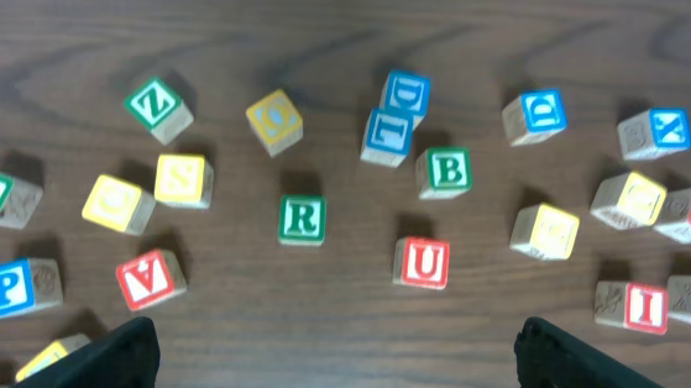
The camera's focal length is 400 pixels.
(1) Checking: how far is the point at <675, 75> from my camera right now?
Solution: Around 13.6 inches
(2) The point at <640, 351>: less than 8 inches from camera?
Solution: No
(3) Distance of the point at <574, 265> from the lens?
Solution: Around 12.1 inches
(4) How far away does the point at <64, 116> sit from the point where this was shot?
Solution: Around 11.4 inches
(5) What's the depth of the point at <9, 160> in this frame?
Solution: Around 11.0 inches
